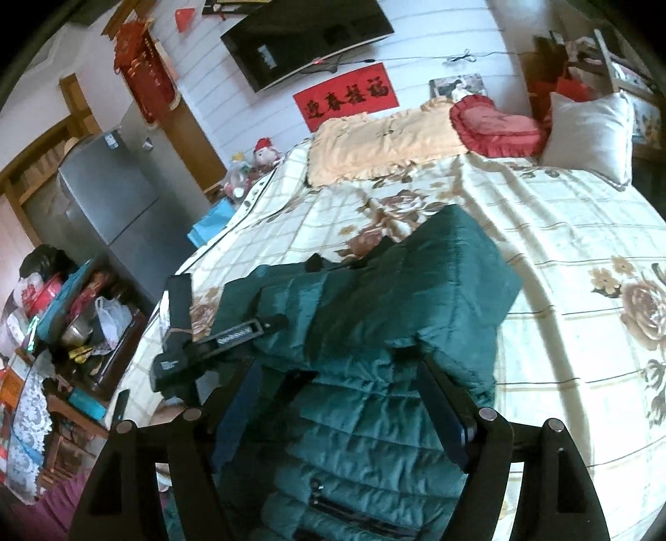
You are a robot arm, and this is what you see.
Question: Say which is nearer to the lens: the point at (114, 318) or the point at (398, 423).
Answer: the point at (398, 423)

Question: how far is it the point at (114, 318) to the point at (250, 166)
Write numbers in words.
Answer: forty-nine inches

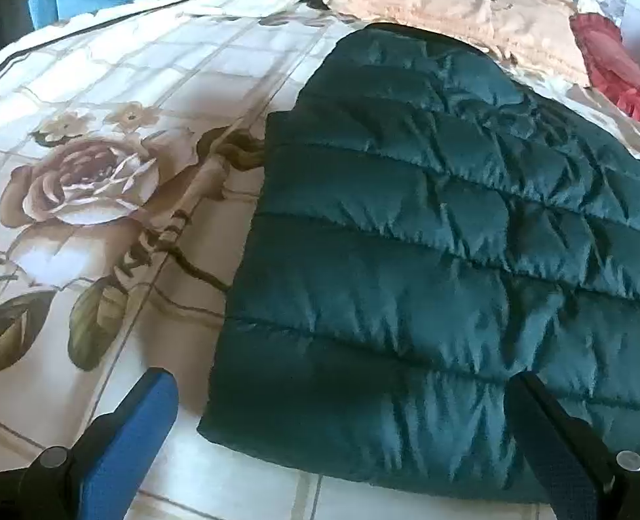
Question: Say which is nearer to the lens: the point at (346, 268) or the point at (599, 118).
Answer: the point at (346, 268)

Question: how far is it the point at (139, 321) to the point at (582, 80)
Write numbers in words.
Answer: thirty-nine inches

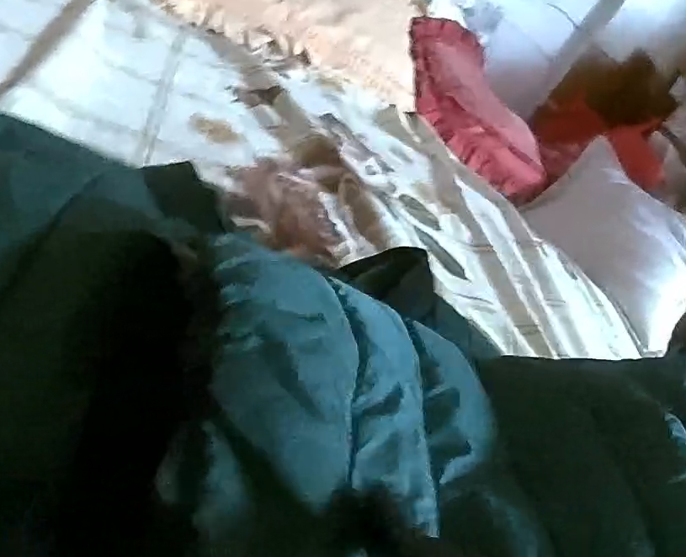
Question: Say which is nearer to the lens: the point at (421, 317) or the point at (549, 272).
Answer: the point at (421, 317)

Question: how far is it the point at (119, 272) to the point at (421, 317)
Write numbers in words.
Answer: seven inches

